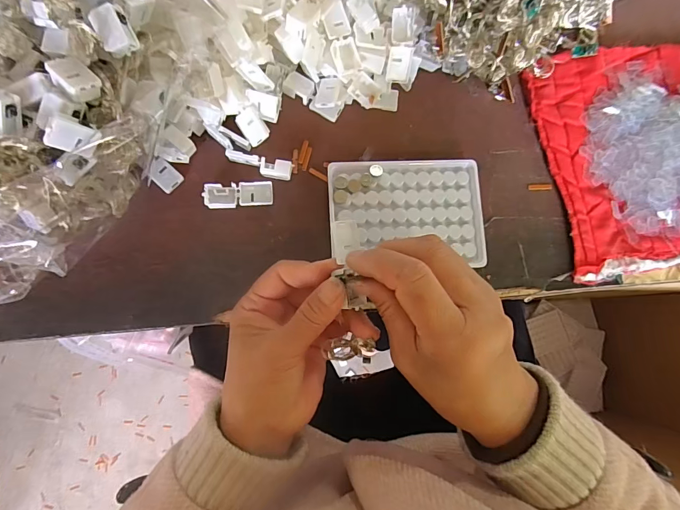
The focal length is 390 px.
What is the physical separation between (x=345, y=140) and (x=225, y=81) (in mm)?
110

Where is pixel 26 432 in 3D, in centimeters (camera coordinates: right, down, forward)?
(-76.3, 43.1, 94.4)

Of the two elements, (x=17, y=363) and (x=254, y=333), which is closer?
(x=254, y=333)

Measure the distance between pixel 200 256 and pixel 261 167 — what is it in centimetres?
8.9

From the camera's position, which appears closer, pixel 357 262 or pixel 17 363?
pixel 357 262

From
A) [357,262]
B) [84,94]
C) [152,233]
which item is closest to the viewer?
[357,262]

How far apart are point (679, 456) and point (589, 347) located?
29.0 centimetres

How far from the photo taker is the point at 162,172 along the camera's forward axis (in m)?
0.327

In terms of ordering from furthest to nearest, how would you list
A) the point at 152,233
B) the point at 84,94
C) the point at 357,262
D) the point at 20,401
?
the point at 20,401 → the point at 152,233 → the point at 84,94 → the point at 357,262

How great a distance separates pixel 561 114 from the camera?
14.09 inches

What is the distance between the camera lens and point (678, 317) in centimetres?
79.0

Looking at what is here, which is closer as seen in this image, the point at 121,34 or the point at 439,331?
the point at 439,331

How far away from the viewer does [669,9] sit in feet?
1.298

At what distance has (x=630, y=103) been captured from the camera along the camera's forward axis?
0.360 metres

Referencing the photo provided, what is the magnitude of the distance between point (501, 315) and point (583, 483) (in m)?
0.132

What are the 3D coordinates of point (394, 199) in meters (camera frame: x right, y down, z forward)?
(0.047, -0.048, 0.333)

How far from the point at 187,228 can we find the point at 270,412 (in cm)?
16.9

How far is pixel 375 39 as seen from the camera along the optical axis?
1.065 ft

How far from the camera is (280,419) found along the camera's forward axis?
0.246 meters

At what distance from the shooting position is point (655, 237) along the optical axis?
0.349 meters

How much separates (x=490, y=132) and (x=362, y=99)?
0.410ft

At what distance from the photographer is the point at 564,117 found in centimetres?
35.8

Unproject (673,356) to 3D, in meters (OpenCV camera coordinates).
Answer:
(0.695, 0.211, 0.810)
